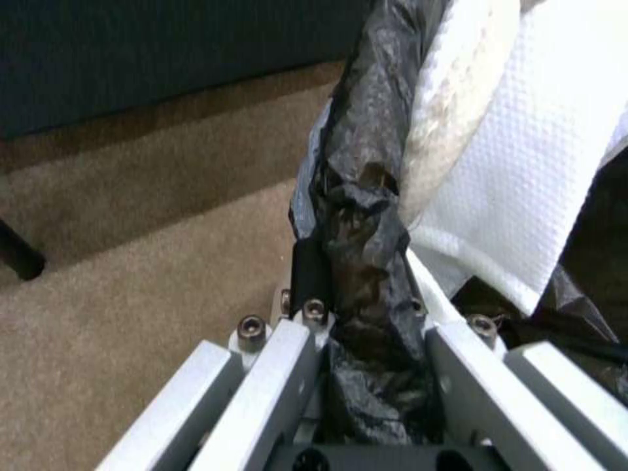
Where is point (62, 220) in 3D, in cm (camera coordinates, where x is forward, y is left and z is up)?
(40.6, 32.3, 1.3)

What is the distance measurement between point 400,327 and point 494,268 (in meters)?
0.127

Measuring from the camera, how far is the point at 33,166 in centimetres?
42.2

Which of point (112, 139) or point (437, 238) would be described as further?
point (112, 139)

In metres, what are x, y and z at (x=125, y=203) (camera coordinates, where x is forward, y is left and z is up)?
(0.432, 0.256, 0.031)

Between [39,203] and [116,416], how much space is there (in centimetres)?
23.4

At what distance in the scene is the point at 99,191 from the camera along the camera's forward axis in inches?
16.93

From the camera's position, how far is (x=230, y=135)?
50.7 centimetres

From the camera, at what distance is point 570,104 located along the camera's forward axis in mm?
132

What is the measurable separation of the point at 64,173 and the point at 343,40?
39.1 centimetres

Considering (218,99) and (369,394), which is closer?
(369,394)

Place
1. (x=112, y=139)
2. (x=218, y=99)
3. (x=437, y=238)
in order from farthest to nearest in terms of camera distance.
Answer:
(x=218, y=99) → (x=112, y=139) → (x=437, y=238)

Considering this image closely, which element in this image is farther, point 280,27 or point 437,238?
point 280,27

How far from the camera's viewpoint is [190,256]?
1.398 ft

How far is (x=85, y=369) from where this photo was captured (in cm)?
35.6

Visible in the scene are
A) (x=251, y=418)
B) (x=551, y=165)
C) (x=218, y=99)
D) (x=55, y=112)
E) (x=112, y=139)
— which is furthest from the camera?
(x=218, y=99)

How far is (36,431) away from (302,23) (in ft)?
1.353

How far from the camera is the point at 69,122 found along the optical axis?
245 millimetres

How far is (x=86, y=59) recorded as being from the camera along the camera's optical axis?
0.228m

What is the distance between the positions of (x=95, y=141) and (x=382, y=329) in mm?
510

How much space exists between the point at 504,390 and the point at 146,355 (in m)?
0.398

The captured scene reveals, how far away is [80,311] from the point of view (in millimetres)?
375

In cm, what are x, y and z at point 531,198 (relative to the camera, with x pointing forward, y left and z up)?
(15.5, -10.7, 1.3)
